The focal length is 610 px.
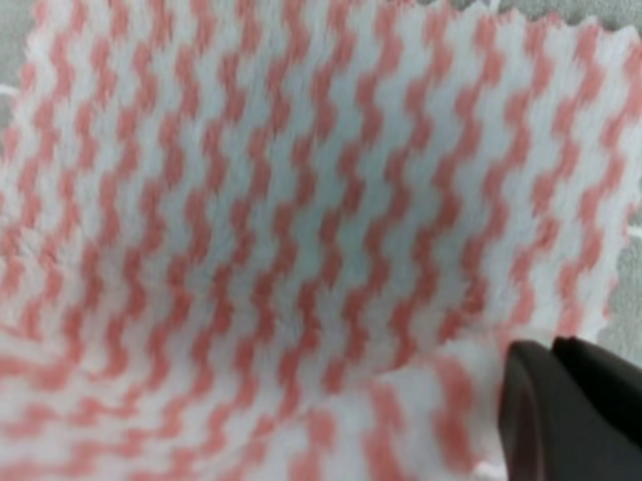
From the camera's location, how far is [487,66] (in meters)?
0.190

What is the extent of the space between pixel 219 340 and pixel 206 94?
0.265 feet

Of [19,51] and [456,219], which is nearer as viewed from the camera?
[456,219]

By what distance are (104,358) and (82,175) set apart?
6.1 centimetres

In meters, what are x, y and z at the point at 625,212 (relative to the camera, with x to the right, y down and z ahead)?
(0.093, -0.014, 0.182)

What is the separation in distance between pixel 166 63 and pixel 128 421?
4.58 inches

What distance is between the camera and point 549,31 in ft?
0.617

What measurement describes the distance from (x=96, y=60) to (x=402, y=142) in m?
0.107

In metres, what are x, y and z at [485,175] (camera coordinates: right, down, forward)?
(0.054, -0.025, 0.188)

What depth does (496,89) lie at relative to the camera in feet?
0.620

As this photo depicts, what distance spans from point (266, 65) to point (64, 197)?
80 millimetres

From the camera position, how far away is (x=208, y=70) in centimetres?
20.2

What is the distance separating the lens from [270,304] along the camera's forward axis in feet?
0.636

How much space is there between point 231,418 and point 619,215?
13.3 cm

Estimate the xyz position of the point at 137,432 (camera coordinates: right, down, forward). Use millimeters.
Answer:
(-52, 53, 186)

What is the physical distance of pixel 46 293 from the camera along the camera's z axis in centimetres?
20.4

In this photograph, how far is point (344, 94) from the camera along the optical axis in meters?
0.196

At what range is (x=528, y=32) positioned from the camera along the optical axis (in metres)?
0.189

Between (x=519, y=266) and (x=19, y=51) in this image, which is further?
(x=19, y=51)

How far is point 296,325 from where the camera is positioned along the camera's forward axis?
0.632ft
